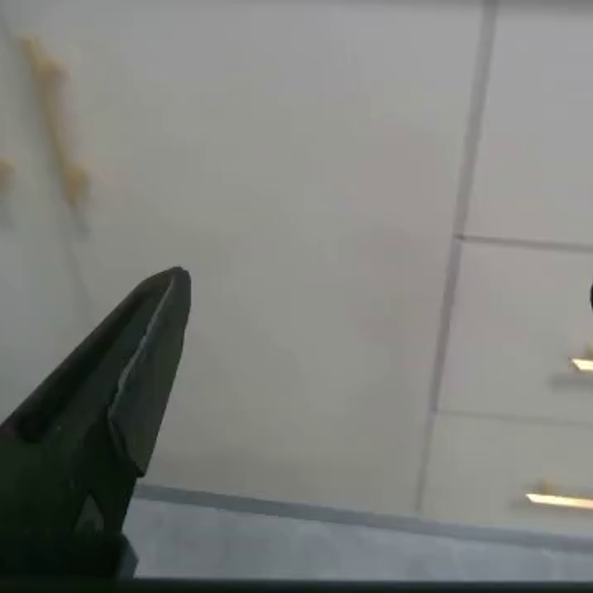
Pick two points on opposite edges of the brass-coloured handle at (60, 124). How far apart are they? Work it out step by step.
Actual span ≈ 15.0 cm
Opposite edges: (37, 39), (81, 199)
Apparent span = √((81 − 37)² + (199 − 39)²) = 166 px
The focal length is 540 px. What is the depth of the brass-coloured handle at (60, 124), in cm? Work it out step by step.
Distance from the camera = focal length × actual span ÷ apparent span = 540 × 15.0 ÷ 166 = 48.8 cm
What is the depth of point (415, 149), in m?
0.501
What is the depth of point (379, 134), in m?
0.495
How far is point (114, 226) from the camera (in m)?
0.569
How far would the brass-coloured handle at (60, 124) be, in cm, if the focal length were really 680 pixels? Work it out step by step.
Distance from the camera = focal length × actual span ÷ apparent span = 680 × 15.0 ÷ 166 = 61.4 cm
